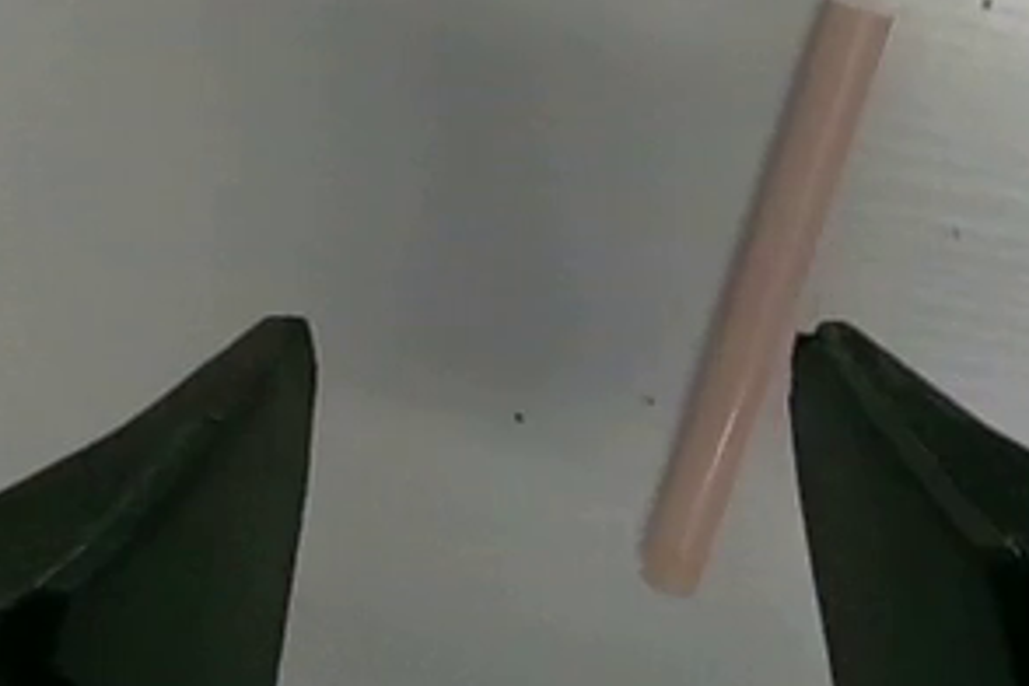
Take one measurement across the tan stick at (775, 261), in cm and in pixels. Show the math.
Actual size ≈ 13.4 cm
Endpoints: (669, 592), (857, 9)
Size in pixels = √((857 − 669)² + (592 − 9)²) = 613 px
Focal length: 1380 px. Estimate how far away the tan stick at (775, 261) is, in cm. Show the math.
Distance = focal length × actual size ÷ size in pixels = 1380 × 13.4 ÷ 613 = 30.2 cm
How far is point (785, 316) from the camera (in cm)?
29.2
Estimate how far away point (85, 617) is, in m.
0.08
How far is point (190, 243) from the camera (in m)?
0.31
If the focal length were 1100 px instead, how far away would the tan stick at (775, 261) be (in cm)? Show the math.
Distance = focal length × actual size ÷ size in pixels = 1100 × 13.4 ÷ 613 = 24.0 cm
